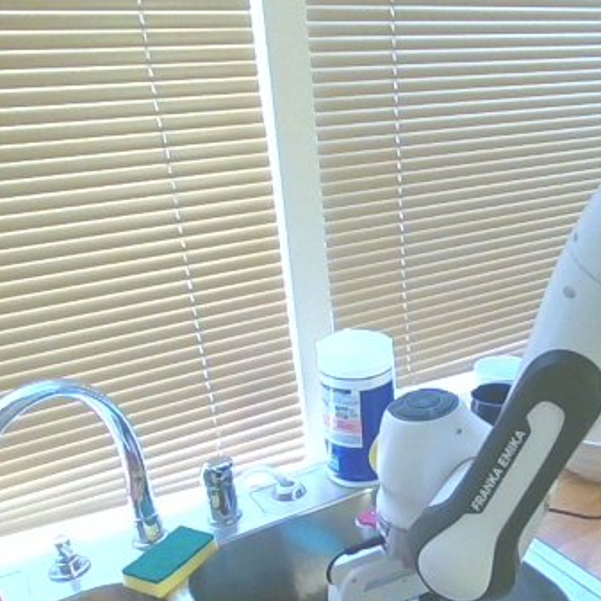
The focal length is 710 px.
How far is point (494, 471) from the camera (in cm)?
53.3
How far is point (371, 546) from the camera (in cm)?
73.2
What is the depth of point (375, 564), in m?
0.731
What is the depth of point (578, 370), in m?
0.489
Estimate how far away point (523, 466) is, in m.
0.523
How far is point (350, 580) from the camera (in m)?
0.722
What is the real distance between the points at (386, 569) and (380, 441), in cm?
15.0
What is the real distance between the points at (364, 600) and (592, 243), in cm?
45.0
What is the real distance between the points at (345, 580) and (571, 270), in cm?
39.7
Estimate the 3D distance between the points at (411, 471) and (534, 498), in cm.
16.2
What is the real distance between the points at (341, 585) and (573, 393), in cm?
35.5
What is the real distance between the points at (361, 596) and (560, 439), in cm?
33.5
